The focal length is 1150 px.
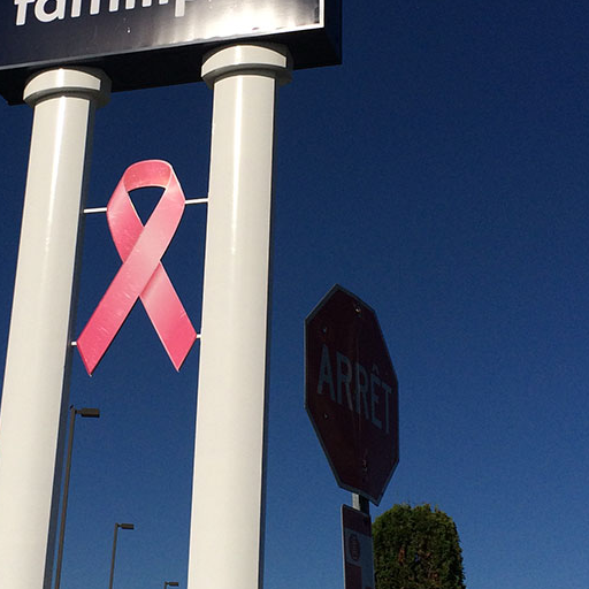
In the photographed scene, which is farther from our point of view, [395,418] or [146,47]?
[146,47]

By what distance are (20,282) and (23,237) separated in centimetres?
68

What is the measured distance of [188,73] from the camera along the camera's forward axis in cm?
1647

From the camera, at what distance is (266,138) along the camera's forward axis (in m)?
15.4

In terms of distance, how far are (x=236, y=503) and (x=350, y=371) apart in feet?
29.5

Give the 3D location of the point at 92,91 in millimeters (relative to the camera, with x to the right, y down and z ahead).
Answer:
(-2922, -2942, 16414)

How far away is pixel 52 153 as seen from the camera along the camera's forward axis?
16.3 metres

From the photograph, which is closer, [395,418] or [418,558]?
[395,418]

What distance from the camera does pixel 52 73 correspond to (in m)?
16.5

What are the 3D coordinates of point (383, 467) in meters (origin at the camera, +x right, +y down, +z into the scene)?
(0.39, 0.76, 5.19)

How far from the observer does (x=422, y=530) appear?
16181 mm

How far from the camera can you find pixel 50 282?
15461mm

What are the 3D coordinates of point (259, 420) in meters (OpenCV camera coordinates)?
(-0.43, 1.52, 14.05)

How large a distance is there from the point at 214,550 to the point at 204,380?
2089mm

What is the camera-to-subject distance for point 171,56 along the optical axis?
1609 centimetres

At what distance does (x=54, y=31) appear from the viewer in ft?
54.2

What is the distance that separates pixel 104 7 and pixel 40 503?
23.1ft

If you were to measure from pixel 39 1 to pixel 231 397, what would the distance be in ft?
22.7

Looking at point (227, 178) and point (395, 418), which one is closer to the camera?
point (395, 418)

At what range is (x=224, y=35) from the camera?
1556cm

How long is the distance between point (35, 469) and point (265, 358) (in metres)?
3.28
